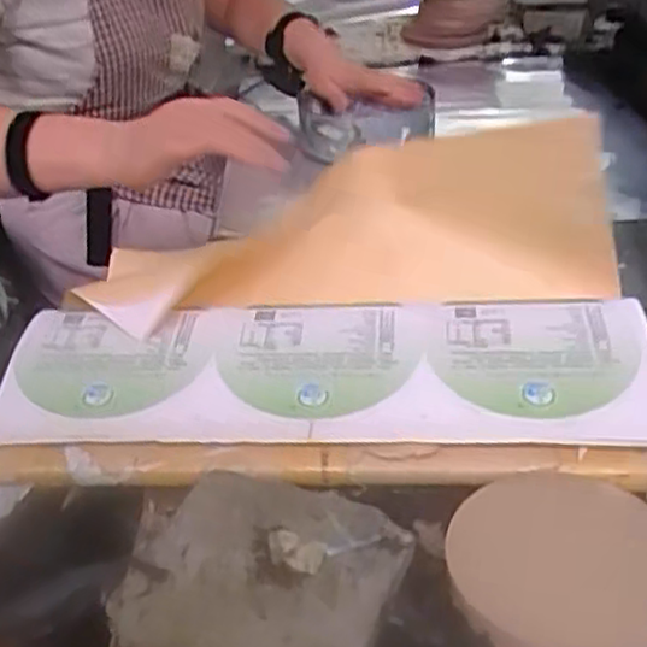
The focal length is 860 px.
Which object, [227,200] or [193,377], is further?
[227,200]

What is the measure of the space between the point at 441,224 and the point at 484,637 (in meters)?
0.373

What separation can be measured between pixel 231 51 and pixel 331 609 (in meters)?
1.314

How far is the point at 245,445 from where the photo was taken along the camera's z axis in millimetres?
596

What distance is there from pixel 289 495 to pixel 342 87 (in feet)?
2.360

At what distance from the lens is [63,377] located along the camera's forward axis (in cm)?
64.4

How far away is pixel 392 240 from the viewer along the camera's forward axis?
77.5 centimetres

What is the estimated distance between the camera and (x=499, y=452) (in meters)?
0.581

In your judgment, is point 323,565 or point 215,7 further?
point 215,7

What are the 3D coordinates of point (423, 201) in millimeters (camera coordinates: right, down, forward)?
(85, -104, 736)

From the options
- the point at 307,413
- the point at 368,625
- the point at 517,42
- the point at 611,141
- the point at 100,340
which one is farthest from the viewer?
the point at 517,42

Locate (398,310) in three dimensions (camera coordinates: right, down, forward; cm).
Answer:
(5.9, -1.0, 67.9)

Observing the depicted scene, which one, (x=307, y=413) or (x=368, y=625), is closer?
(x=368, y=625)

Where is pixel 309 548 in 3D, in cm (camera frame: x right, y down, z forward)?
(-0.9, 13.6, 51.5)

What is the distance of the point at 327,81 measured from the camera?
113.4 cm

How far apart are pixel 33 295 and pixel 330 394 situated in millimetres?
694

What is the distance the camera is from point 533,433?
585 mm

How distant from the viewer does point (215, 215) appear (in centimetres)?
106.3

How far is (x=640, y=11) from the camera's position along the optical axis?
3.264 feet

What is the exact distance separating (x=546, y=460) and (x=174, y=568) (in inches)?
10.02

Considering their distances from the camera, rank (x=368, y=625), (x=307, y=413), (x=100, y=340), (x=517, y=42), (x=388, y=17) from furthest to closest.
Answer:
(x=388, y=17) > (x=517, y=42) > (x=100, y=340) > (x=307, y=413) > (x=368, y=625)

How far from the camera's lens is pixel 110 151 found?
2.362ft

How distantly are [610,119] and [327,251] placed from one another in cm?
66.5
